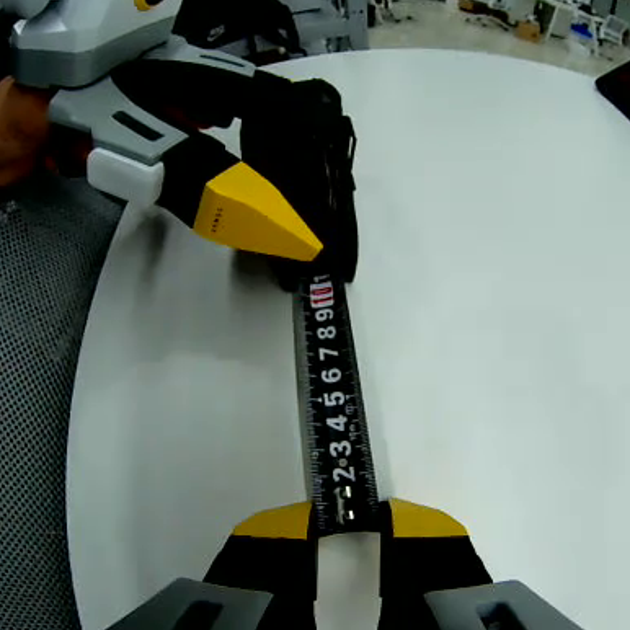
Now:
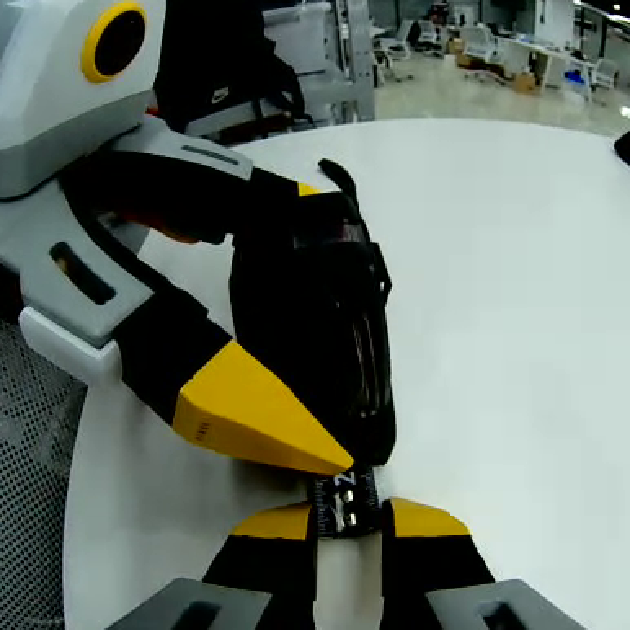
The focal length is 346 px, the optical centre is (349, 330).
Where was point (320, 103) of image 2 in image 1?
[315, 39]
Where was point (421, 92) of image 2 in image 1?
[420, 32]
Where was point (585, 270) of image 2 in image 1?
[547, 171]
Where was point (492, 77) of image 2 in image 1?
[494, 22]
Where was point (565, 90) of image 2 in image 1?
[570, 41]
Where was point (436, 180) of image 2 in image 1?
[417, 96]
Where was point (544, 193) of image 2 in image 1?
[516, 112]
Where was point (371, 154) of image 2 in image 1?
[360, 79]
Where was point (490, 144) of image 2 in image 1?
[472, 72]
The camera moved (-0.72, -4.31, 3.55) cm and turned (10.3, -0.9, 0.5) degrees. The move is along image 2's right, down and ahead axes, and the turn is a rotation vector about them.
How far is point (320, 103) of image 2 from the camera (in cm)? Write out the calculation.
Match in image 1: (315, 39)
Lens distortion: too large to triangulate
Depth by eye ≈ 80.6 cm
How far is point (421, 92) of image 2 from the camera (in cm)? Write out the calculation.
Match in image 1: (420, 32)
Lens distortion: too large to triangulate
Depth by eye ≈ 258.1 cm
